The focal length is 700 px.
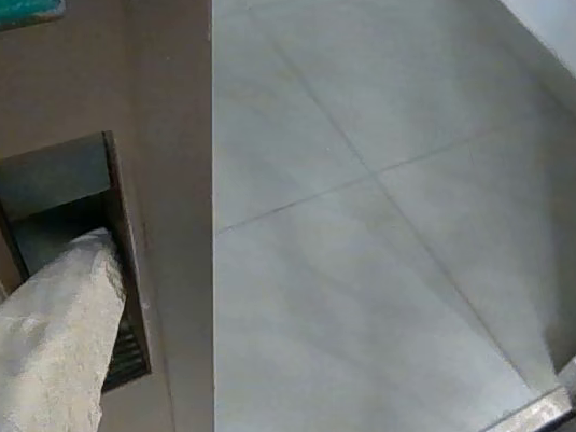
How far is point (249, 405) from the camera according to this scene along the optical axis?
120.5 centimetres

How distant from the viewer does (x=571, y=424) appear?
1.192 metres

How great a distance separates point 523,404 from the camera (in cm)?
123.6

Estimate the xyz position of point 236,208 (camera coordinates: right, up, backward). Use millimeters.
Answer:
(-101, 12, -1416)

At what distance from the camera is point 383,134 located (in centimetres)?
155.3

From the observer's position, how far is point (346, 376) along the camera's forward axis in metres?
1.245

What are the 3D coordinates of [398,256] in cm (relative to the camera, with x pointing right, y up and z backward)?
(22.1, -8.3, -138.7)

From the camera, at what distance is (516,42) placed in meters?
1.736

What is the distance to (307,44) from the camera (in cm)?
167.5

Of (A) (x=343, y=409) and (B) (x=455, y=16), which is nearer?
(A) (x=343, y=409)

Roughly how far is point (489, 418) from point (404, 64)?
2.799ft

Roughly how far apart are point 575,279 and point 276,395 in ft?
2.164

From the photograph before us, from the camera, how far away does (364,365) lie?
1.260m

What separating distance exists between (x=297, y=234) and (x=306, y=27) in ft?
1.873

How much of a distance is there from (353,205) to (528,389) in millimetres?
500

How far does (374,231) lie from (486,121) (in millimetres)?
413

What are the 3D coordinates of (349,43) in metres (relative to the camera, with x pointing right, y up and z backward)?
(0.146, 0.401, -1.688)

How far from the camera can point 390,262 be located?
4.523 feet

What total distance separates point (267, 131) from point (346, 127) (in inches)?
6.78
